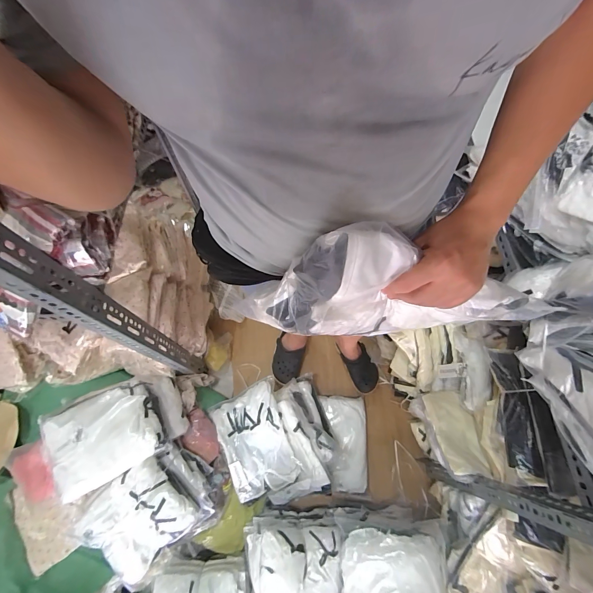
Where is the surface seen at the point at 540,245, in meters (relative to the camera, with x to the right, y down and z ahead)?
(0.416, -0.086, 0.508)

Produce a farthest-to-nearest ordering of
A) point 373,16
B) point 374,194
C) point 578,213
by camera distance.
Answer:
1. point 578,213
2. point 374,194
3. point 373,16

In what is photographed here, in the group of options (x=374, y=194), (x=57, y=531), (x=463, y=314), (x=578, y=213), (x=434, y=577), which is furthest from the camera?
(x=57, y=531)

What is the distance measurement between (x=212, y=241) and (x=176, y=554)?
3.449ft

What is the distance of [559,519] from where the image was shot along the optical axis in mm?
506

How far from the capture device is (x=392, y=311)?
38.7cm

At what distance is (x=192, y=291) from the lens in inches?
43.92

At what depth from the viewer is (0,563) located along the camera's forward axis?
0.843m

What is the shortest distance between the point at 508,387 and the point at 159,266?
42.12 inches

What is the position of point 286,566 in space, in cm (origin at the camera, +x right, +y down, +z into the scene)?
(-2.5, 69.3, 76.6)

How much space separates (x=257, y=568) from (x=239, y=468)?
0.803ft

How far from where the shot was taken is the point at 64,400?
0.936m

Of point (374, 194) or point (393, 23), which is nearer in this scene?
point (393, 23)

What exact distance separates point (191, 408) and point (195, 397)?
0.038 metres

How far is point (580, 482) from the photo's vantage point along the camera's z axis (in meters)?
0.469

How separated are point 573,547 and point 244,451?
2.694 ft

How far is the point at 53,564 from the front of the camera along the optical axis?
33.88 inches

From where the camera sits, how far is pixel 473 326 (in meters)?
0.843

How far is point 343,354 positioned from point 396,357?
19.6 centimetres

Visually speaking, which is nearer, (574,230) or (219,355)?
(574,230)

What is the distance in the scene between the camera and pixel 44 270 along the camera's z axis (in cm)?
45.5

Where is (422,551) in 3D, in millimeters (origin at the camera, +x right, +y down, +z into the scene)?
(312, 631, 737)

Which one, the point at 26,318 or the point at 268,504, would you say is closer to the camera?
the point at 26,318
